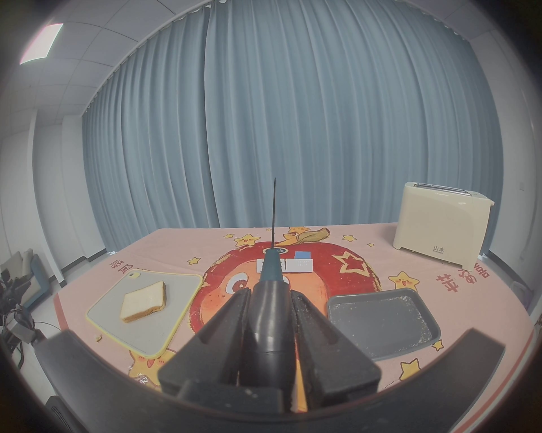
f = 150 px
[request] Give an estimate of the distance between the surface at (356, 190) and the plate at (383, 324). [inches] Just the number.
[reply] 35.4
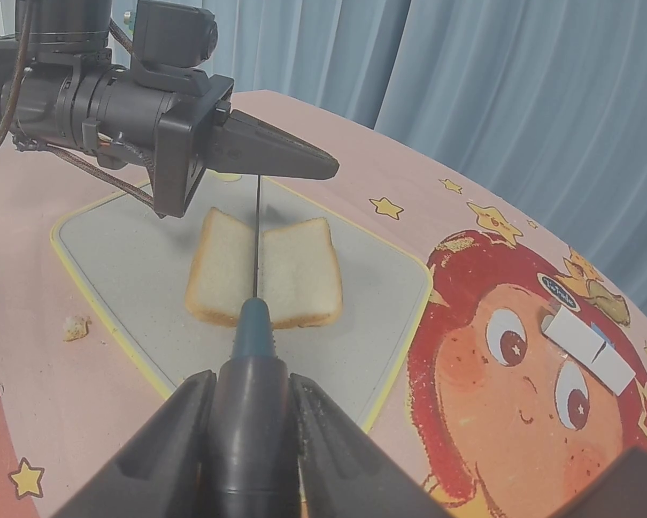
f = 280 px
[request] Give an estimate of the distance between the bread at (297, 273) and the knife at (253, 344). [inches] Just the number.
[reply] 4.1
